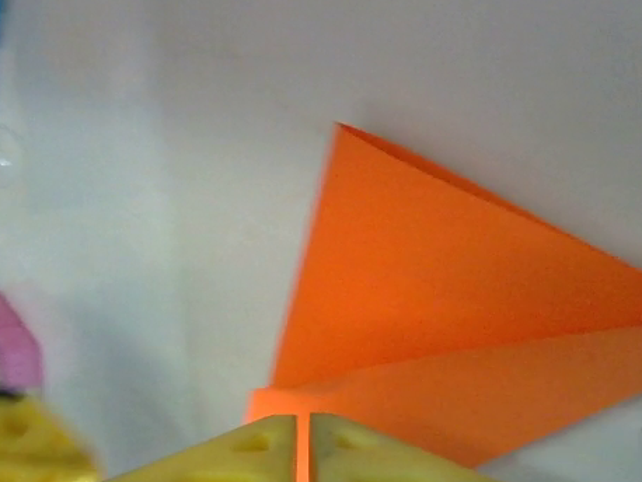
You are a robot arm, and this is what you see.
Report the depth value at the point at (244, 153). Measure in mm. 170mm
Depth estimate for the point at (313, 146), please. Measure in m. 0.150m
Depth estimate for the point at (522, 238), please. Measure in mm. 111mm
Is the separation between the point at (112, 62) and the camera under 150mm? no
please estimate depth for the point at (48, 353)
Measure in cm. 33.8cm
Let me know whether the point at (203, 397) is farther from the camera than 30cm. no
